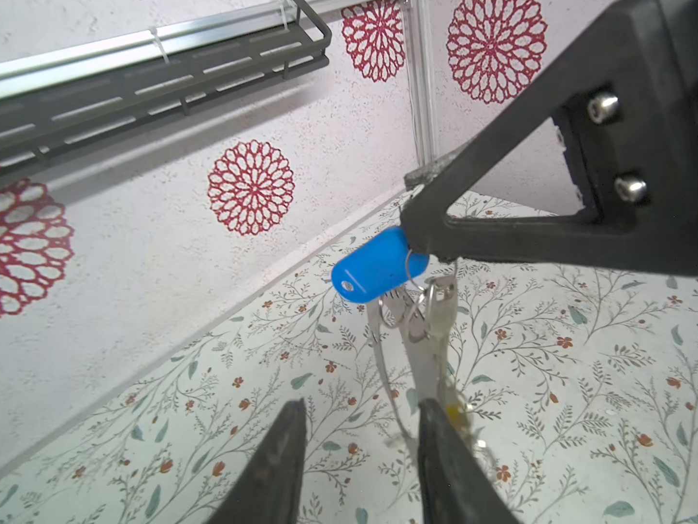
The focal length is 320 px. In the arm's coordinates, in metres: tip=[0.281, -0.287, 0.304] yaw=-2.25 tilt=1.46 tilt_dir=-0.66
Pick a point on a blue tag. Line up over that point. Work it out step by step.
Blue tag: at (370, 273)
Spot straight below the gripper: below the picture
Error right in the picture ≈ 0.007 m
Error up in the picture ≈ 0.048 m
Picture right, in the arm's axes = (cos(yaw), sin(yaw)) = (cos(-2.25), sin(-2.25)) = (-0.628, -0.778)
Picture up, in the arm's axes = (-sin(yaw), cos(yaw)) = (0.778, -0.628)
Move = error right * picture right + error up * picture up = 0.007 * (-0.628, -0.778) + 0.048 * (0.778, -0.628) = (0.033, -0.036) m
New position = tip + move = (0.281, -0.287) + (0.033, -0.036) = (0.314, -0.323) m
Length of the move = sqrt(0.033^2 + (-0.036)^2) = 0.049 m
Lined up already (within 0.02 m)? 0.049 >= 0.02, so no
